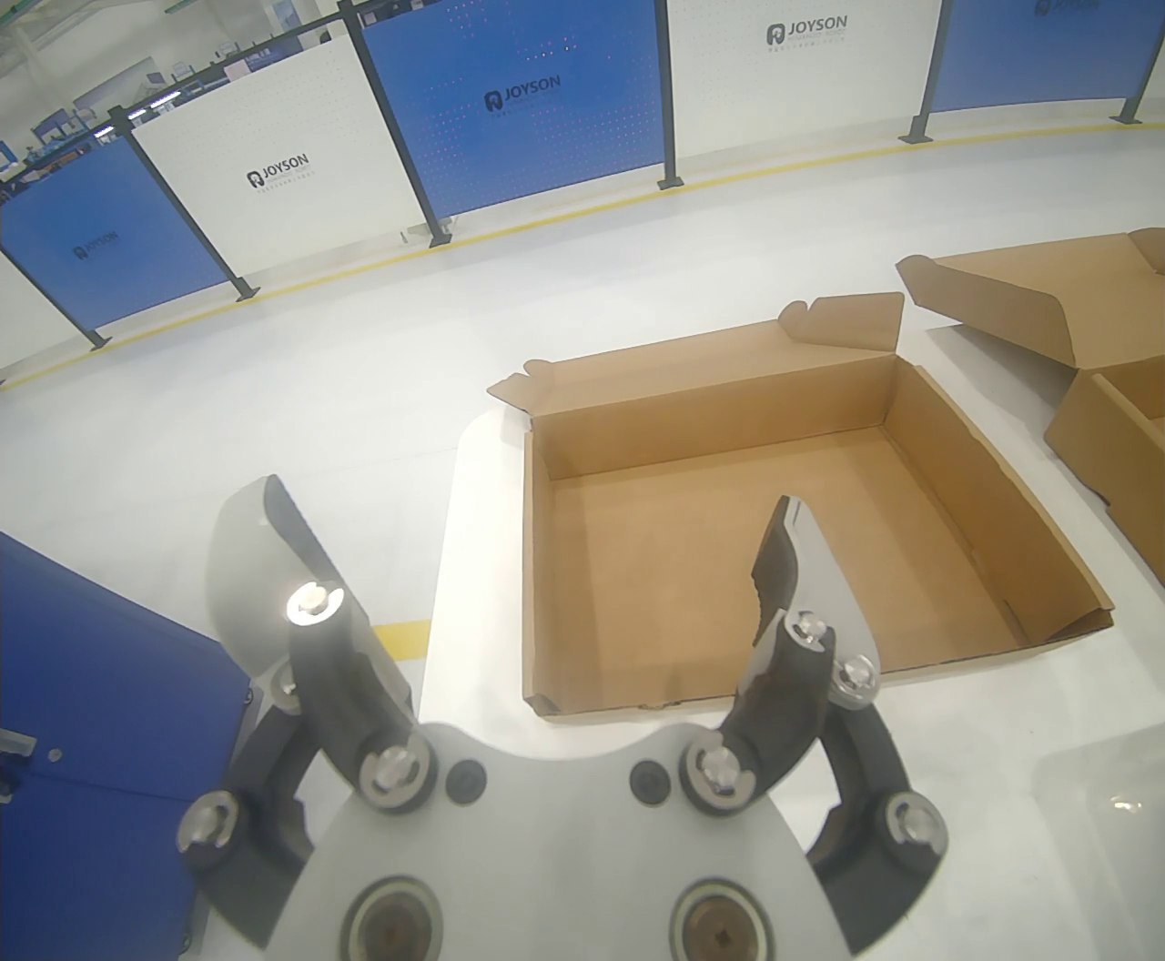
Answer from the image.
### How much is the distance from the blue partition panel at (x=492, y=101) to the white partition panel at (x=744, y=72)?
1365 millimetres

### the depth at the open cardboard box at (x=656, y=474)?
395 millimetres

